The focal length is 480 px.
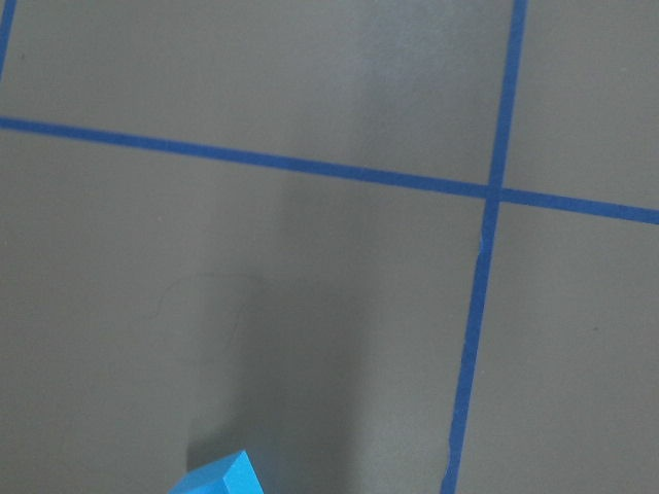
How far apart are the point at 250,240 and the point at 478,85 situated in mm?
206

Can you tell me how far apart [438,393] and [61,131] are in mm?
357

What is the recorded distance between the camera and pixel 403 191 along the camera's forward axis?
1.163ft

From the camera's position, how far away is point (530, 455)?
1.107 feet

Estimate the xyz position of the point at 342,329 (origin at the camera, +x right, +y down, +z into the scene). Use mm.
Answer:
(9, 63, 354)

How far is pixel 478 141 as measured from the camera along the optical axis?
0.35m

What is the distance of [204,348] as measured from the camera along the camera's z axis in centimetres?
36.2

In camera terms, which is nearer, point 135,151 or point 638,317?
point 638,317

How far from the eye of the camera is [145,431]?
14.27 inches

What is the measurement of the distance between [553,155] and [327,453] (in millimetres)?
273

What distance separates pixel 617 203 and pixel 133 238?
36.2 cm

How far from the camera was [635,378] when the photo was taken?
1.095 ft

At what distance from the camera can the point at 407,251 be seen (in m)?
0.35

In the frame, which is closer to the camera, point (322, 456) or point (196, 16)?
point (322, 456)

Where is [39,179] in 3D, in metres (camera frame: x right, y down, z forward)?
(-0.233, -0.053, 0.381)

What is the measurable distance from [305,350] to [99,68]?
0.913ft

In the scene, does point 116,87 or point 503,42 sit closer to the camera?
point 503,42

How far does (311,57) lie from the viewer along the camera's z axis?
1.201ft

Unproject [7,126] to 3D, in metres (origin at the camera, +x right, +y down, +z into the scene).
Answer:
(-0.262, -0.097, 0.385)

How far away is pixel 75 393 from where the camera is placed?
0.37 m

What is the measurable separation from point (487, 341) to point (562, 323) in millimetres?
54
